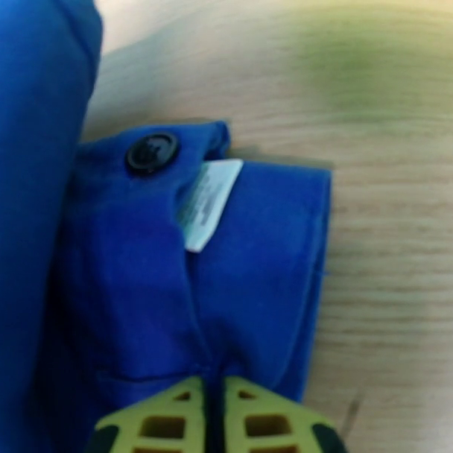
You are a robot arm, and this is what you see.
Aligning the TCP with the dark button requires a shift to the left.
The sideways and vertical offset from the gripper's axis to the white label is 0.5 cm to the left and 4.7 cm up.
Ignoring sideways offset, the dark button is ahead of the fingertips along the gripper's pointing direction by 5.2 cm.
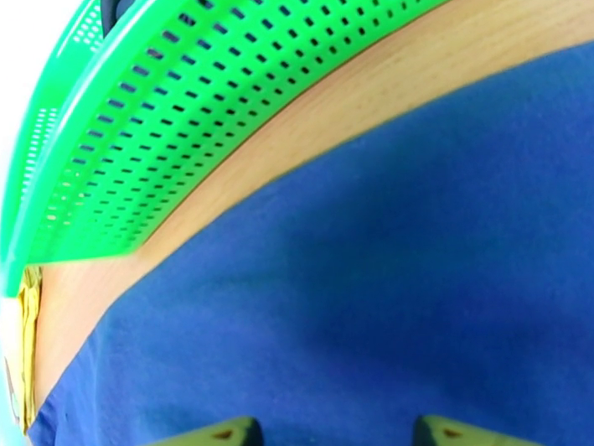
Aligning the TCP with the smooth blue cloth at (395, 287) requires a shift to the right.
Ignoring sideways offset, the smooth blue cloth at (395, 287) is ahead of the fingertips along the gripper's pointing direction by 4.4 cm.
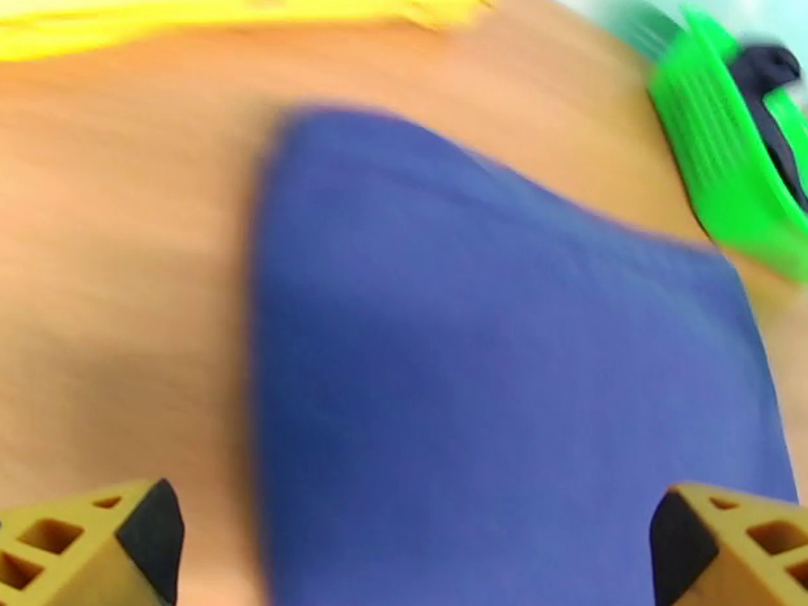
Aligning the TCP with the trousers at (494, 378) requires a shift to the right.
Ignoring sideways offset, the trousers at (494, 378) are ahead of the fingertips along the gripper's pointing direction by 12.1 cm.
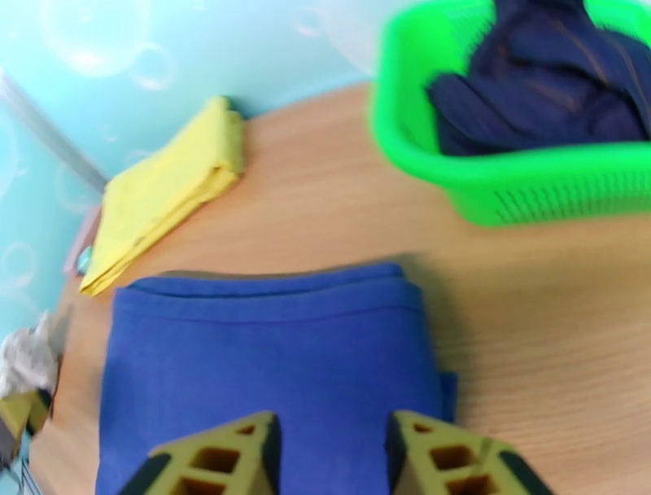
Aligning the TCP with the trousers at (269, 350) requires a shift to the left.
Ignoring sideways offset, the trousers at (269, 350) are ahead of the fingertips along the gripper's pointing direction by 11.0 cm.
